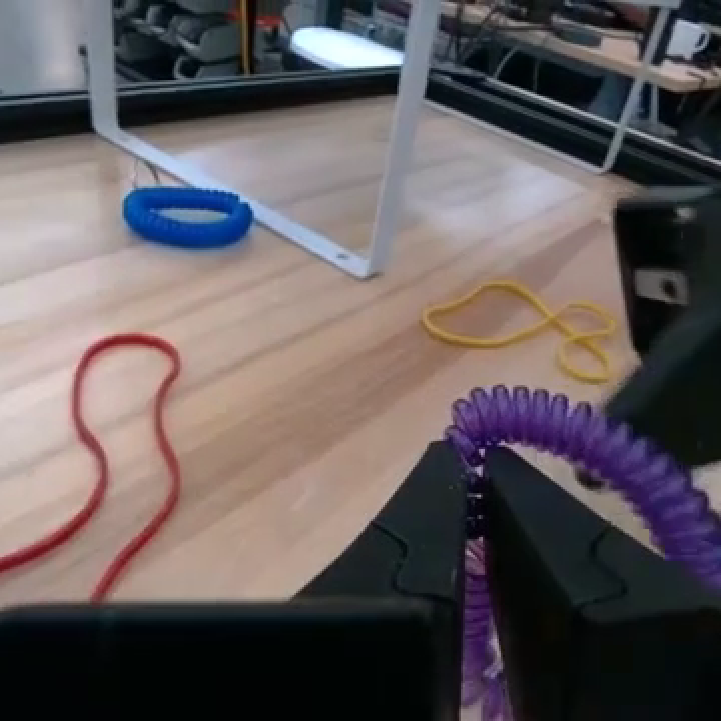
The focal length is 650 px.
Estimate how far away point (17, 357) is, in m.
0.21
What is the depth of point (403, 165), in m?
0.28
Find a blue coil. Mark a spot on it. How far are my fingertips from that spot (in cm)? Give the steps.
Where the fingertips would meet: at (474, 479), depth ≈ 11.0 cm
Blue coil: at (197, 237), depth ≈ 29.3 cm
Ahead = object depth - fingertip depth = 29.3 - 11.0 = 18.3 cm
Right of the fingertips ≈ -10.8 cm
Down from the fingertips ≈ -7.7 cm
Distance = sqrt(ahead^2 + right^2 + down^2) = sqrt(18.3^2 + (-10.8)^2 + (-7.7)^2) = 22.6 cm
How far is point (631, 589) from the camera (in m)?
0.06
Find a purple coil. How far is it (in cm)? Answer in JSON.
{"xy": [503, 417], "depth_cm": 10.6}
